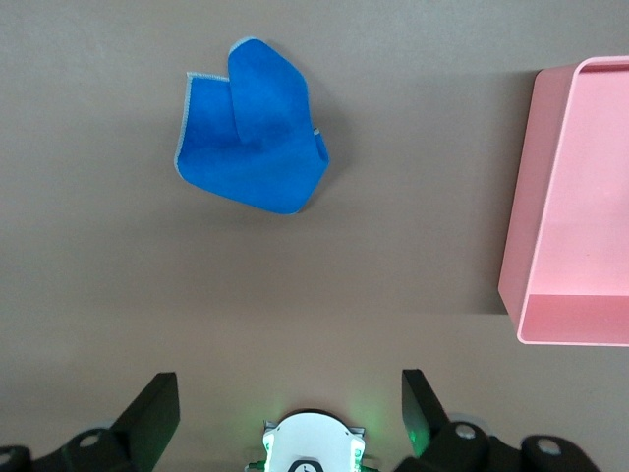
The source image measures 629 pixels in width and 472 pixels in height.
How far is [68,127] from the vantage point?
1.672 ft

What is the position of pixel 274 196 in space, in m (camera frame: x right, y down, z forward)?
(-0.054, -0.053, 0.493)

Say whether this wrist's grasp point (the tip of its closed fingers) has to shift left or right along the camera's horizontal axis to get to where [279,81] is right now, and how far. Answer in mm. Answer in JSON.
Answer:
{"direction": "left", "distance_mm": 31}

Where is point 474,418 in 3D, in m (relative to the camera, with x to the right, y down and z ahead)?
(0.274, 0.314, 0.655)

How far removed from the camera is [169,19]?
445 millimetres

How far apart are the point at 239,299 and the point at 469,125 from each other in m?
0.410

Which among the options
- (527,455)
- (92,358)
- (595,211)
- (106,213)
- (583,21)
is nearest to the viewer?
(527,455)

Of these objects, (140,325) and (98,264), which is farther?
(140,325)

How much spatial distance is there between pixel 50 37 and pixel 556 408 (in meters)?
0.920

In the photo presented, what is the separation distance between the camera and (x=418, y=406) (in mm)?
123

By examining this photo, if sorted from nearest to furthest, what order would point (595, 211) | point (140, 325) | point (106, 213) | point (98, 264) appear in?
point (595, 211) < point (106, 213) < point (98, 264) < point (140, 325)

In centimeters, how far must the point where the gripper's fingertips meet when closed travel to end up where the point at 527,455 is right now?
9.4

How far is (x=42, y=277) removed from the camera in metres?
0.617

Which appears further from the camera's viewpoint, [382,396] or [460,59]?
[382,396]

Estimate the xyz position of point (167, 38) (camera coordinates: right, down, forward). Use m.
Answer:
(-0.179, -0.239, 0.454)

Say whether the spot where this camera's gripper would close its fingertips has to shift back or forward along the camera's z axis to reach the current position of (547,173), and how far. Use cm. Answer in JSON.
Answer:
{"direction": "forward", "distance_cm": 22.7}

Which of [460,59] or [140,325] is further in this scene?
[140,325]

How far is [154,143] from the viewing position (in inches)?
20.00

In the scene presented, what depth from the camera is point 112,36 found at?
1.503ft

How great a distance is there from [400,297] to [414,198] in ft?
0.512

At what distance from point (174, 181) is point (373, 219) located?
0.282 m

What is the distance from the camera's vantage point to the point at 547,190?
1.276 ft

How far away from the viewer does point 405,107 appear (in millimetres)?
461

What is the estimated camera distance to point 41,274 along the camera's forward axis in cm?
61.5

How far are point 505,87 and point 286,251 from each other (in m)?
0.349

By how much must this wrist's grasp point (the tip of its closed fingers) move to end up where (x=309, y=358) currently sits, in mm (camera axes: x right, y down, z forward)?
(-2, 142, 471)

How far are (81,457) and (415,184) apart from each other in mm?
462
